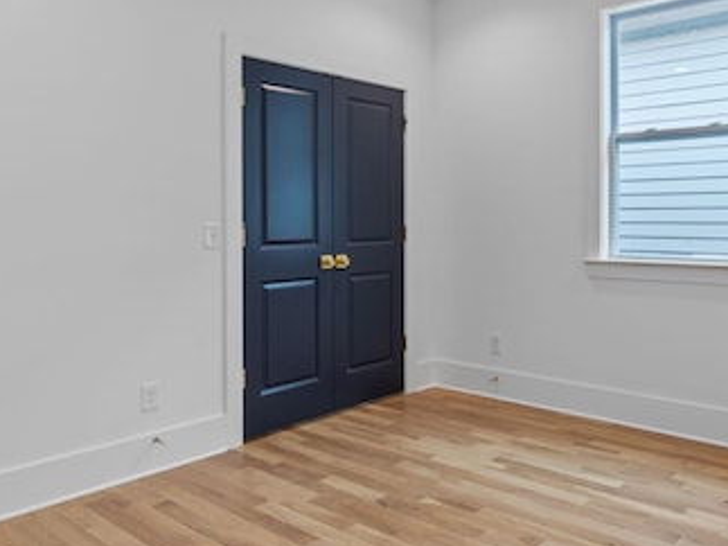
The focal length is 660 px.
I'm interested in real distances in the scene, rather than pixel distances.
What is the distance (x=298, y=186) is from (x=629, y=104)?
2.03m

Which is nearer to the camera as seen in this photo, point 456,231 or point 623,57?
point 623,57

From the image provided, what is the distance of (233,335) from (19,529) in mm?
1222

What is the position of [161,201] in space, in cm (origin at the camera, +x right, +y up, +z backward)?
(-95, 36, -344)

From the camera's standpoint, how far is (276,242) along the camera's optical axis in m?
3.92

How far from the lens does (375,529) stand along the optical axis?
266 cm

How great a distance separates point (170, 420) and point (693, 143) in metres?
3.11

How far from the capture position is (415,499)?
115 inches

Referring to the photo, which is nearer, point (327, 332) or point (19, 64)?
point (19, 64)

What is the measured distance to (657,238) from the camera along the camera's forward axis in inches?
143

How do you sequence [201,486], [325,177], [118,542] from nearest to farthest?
[118,542], [201,486], [325,177]

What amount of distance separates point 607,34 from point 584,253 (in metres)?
1.33

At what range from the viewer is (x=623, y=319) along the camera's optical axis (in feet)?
12.2

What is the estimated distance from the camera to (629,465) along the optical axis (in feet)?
10.2

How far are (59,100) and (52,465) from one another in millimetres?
1568

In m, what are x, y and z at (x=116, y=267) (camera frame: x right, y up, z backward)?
(-1.11, 0.04, -3.32)

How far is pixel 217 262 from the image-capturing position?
3.66m

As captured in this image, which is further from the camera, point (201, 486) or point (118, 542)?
point (201, 486)

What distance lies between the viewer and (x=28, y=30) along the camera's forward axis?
3.02 metres

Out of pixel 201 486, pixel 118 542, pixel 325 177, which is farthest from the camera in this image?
pixel 325 177

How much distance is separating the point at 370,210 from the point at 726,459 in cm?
255

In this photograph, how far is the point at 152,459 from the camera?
347 cm

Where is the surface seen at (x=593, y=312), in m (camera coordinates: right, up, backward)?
(1.40, -0.24, -3.87)
